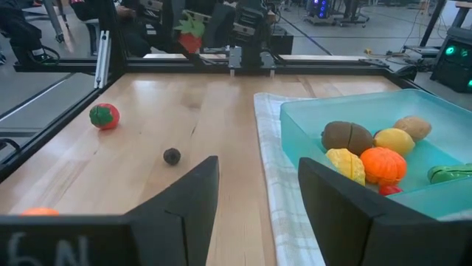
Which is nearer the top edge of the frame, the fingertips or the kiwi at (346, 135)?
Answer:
The kiwi at (346, 135).
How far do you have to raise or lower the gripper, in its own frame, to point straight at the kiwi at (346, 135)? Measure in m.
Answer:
0.06 m down.
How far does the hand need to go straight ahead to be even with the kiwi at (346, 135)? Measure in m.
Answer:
Approximately 0.20 m.
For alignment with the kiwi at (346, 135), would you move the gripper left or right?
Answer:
Right.
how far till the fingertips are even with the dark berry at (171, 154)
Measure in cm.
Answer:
Approximately 20 cm.
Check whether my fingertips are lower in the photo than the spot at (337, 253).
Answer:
No.
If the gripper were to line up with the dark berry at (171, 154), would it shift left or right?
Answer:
Left.
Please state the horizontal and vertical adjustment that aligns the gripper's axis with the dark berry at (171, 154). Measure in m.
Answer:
0.10 m to the left, 0.09 m down.
